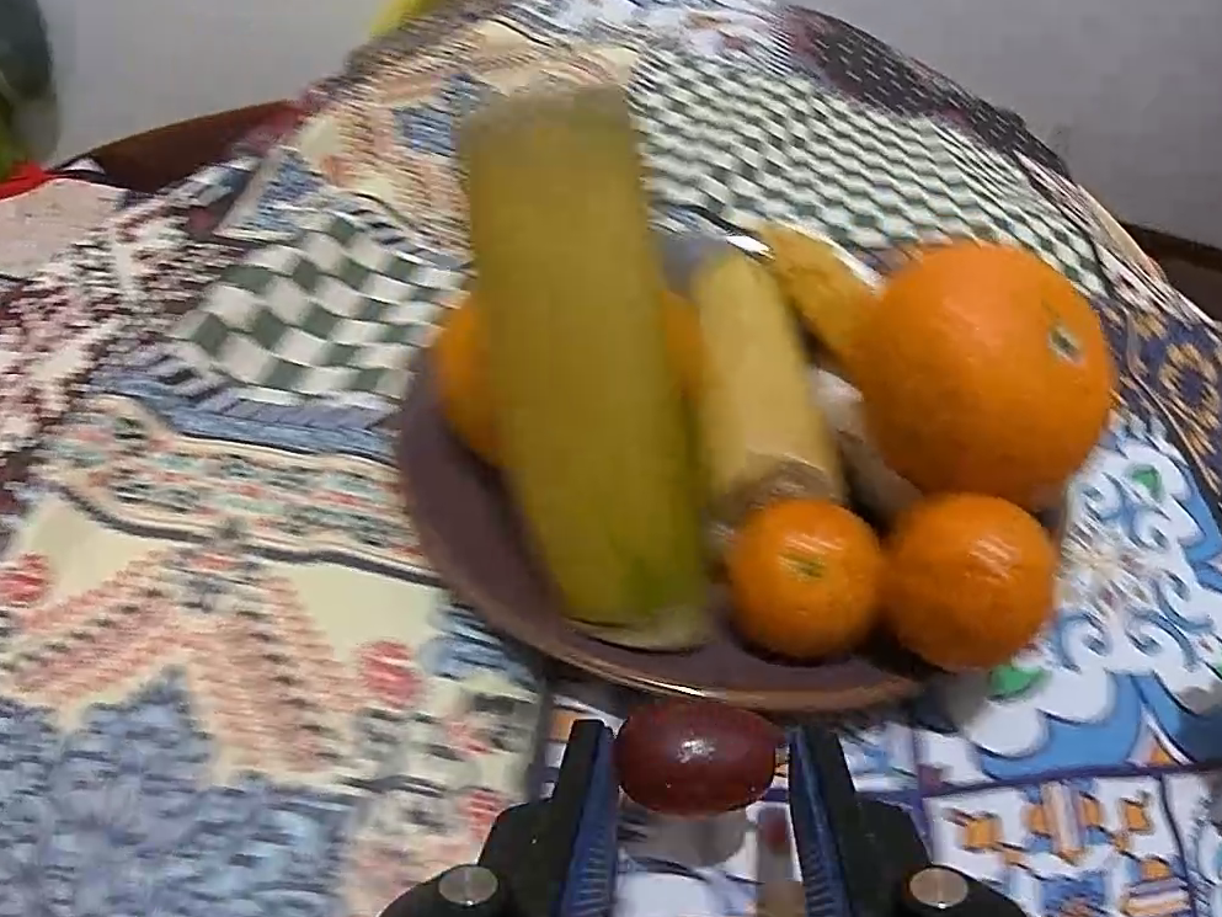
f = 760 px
Looking at the brown plate and the tall yellow-green bottle, what sits nearer the lens is the tall yellow-green bottle.
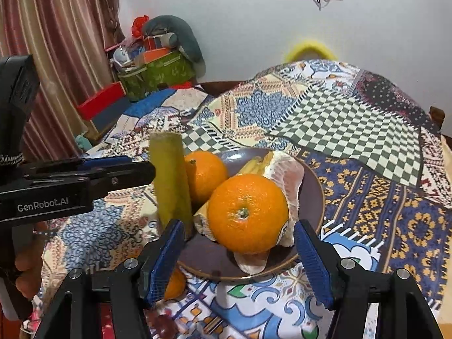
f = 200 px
Looking at the brown plate and the large round orange at pixel (248,213), what sits nearer the lens is the large round orange.
